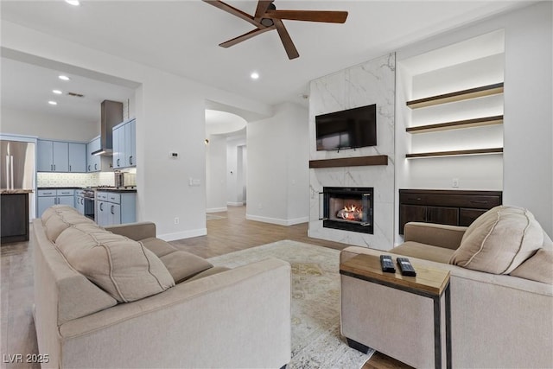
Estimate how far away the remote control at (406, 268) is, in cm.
126.1
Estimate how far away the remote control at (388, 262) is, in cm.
130.4
